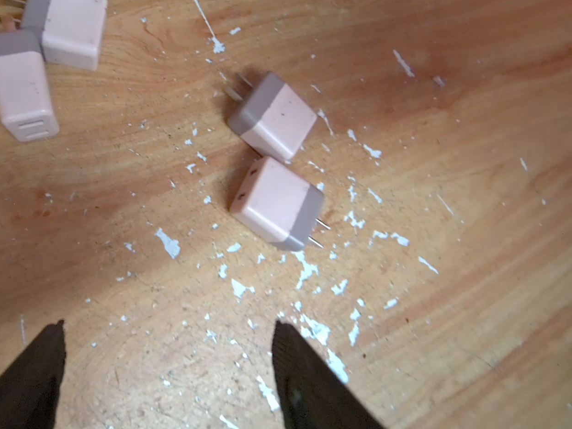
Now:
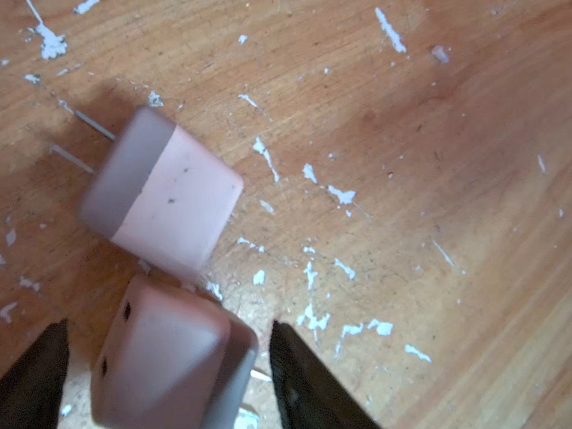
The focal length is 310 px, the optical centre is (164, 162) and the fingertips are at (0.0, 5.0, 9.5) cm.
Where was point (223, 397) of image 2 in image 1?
[305, 214]
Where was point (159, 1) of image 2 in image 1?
[269, 32]
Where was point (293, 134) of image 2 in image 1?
[341, 111]
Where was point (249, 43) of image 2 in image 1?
[316, 59]
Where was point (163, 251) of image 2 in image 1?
[277, 138]
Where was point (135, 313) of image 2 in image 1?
[260, 169]
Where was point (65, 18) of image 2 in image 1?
[224, 35]
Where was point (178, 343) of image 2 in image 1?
[286, 182]
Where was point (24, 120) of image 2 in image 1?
[204, 79]
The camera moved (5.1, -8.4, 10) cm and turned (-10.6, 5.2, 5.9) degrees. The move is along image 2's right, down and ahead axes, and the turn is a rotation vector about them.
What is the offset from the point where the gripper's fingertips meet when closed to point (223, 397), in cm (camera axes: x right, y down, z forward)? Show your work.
Same point in image 1: (305, 214)
Lens distortion: small
Corrected for the turn = (305, 214) rotated by (10.6, -5.2, -5.9) degrees = (273, 143)
Parallax in y = 143 − 397 = -254 px
Pixels from centre = 143 − 162 = -19 px
Depth = (focal length × move down − pixels from centre × move ahead) / parallax = (310 × (-8.4) − (-19) × 10) / (-254) = (-2604 − (-190)) / (-254) = -2414 / (-254) = 9.5 cm
Right of the camera ≈ 1.8 cm
Down from the camera ≈ 6.8 cm
Offset = (right, down, depth) − fingertips = (1.8, 6.8, 9.5) − (0.0, 5.0, 9.5) = (1.8, 1.8, 0.0) cm
Between the fingers? maybe
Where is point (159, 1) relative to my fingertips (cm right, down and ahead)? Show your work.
Same point in image 1: (269, 32)
Lens distortion: small
Corrected for the turn = (269, 32) rotated by (10.6, -5.2, -5.9) degrees = (230, -47)
Parallax in x = 230 − 159 = 71 px
Pixels from centre = 230 − 164 = 66 px
Depth = (focal length × move right − pixels from centre × move ahead) / parallax = (310 × 5.1 − 66 × 10) / 71 = (1581 − 660) / 71 = 921 / 71 = 13.0 cm
Right of the camera ≈ -0.2 cm
Down from the camera ≈ -6.4 cm
Offset = (right, down, depth) − fingertips = (-0.2, -6.4, 13.0) − (0.0, 5.0, 9.5) = (-0.2, -11.4, 3.5) cm
Between the fingers? no
